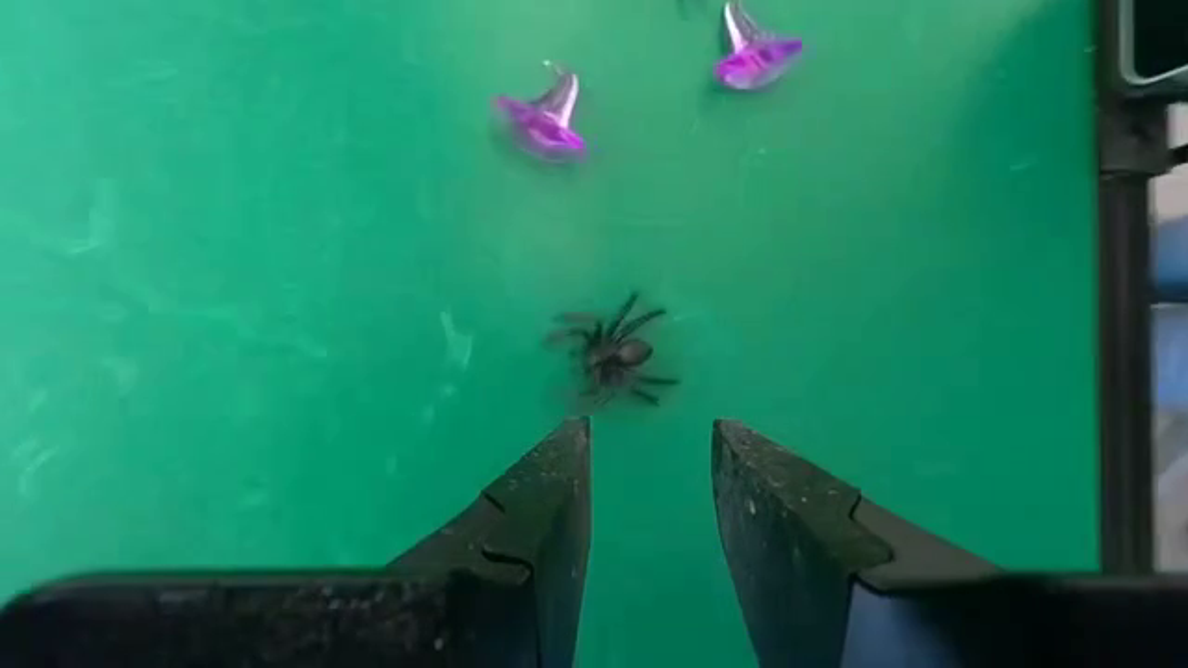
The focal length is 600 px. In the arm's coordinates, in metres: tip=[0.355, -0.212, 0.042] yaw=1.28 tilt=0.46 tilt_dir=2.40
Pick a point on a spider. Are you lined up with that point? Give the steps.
Spider: pixel (613, 353)
Going straight down, the gripper lands at: (605, 425)
Error right in the image ≈ 0.002 m
Error up in the image ≈ 0.018 m
Image right, in the arm's axes = (cos(yaw), sin(yaw)) = (cos(1.28), sin(1.28)) = (0.287, 0.958)
Image up, in the arm's axes = (-sin(yaw), cos(yaw)) = (-0.958, 0.287)
Move = error right × image right + error up × image up = 0.002 × (0.287, 0.958) + 0.018 × (-0.958, 0.287) = (-0.017, 0.007) m
New position = tip + move = (0.355, -0.212) + (-0.017, 0.007) = (0.338, -0.205) m
Length of the move = √((-0.017)² + 0.007²) = 0.018 m
Lined up (within 0.02 m)? 0.018 < 0.02, so yes
